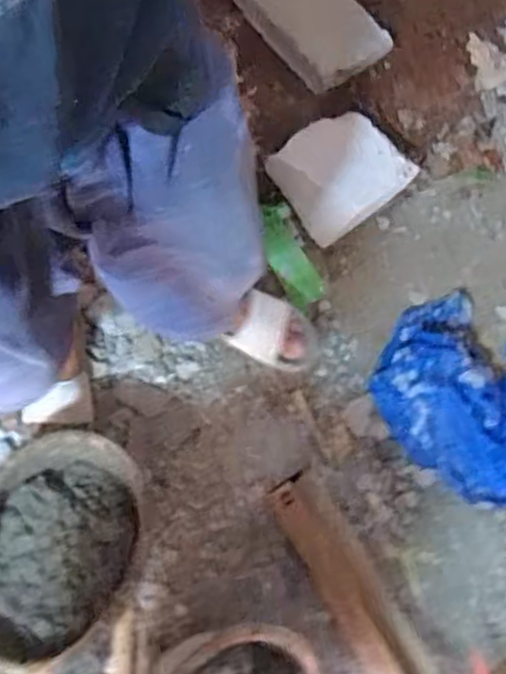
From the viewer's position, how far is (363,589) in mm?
1146

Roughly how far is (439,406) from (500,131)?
2.190 ft

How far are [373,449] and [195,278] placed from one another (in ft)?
2.062

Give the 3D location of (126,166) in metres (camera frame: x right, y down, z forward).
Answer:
(-0.110, -0.149, 0.586)

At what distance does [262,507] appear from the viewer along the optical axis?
1238 mm

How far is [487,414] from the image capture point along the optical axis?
1.261m

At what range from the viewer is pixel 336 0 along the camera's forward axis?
1437mm

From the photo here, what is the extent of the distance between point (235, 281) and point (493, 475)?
687 millimetres

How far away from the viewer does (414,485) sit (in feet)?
4.128

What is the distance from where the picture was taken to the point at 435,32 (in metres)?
1.550

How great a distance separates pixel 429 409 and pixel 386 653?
36.4cm

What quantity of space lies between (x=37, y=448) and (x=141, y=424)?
22.8 centimetres

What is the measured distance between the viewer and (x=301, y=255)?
51.44 inches

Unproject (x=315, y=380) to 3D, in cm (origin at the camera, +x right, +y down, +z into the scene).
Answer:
(11.0, 6.9, 130.4)

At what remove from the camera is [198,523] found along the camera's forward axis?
1.221m

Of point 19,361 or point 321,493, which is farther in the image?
point 321,493

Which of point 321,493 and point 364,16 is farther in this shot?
point 364,16

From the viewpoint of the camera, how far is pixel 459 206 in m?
1.433

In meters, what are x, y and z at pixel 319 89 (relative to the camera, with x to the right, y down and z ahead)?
(0.140, -0.515, 1.395)

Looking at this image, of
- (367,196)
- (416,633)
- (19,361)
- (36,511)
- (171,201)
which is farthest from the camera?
(367,196)

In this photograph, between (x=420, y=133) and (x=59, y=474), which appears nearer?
(x=59, y=474)

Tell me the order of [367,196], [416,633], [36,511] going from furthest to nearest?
[367,196] > [416,633] > [36,511]

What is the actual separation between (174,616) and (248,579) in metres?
0.125
